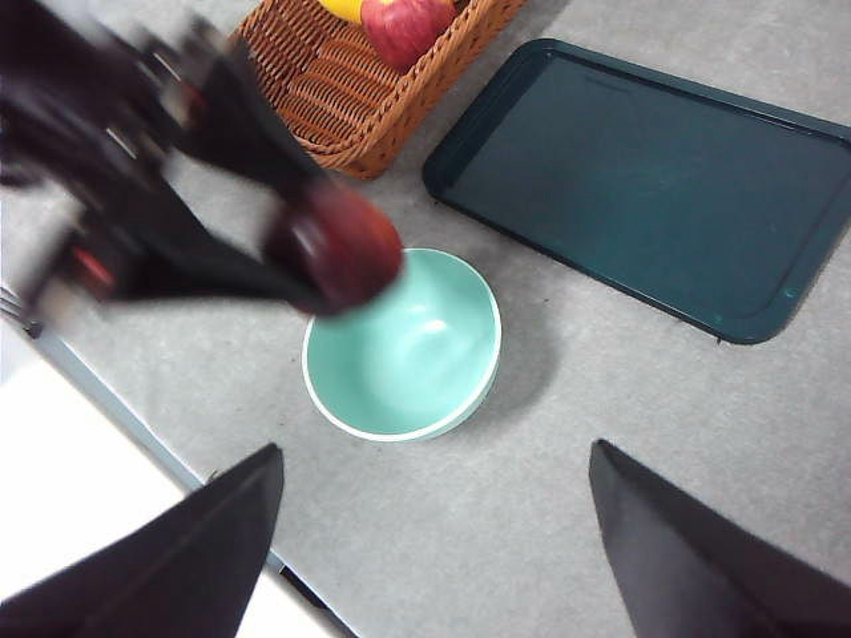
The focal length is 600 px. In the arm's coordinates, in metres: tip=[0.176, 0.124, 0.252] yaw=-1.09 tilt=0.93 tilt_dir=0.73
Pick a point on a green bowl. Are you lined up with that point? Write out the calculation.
Green bowl: at (400, 368)
Spot straight below the gripper: (568, 584)
Offset right in the picture ~ -0.095 m
Offset up in the picture ~ 0.130 m
Picture right, in the arm's axes = (cos(yaw), sin(yaw)) = (cos(-1.09), sin(-1.09)) = (0.462, -0.887)
Picture up, in the arm's axes = (-sin(yaw), cos(yaw)) = (0.887, 0.462)
Move = offset right * picture right + offset up * picture up = -0.095 * (0.462, -0.887) + 0.130 * (0.887, 0.462) = (0.071, 0.144) m
Goal = tip + move = (0.176, 0.124) + (0.071, 0.144) = (0.247, 0.268) m
Distance to move = sqrt(0.071**2 + 0.144**2) = 0.161 m
Lined up (within 0.02 m)? 0.161 >= 0.02, so no
